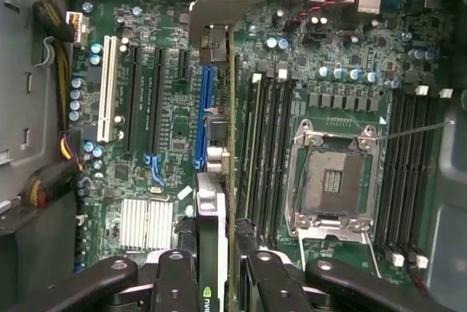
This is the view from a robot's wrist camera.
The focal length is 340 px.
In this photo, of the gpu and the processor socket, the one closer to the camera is the gpu.
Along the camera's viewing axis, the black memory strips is 11.5 inches out.
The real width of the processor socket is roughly 3.1 inches.
